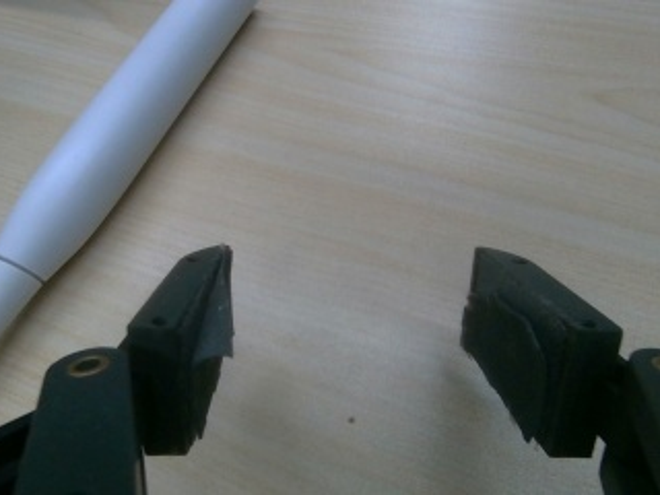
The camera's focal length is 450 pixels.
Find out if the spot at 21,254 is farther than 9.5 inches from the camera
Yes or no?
no
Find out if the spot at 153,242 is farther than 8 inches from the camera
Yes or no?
no
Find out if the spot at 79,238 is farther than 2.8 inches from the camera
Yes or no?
yes
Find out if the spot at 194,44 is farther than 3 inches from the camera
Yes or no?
yes
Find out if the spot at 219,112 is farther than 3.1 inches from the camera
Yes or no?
yes
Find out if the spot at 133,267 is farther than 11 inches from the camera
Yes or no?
no
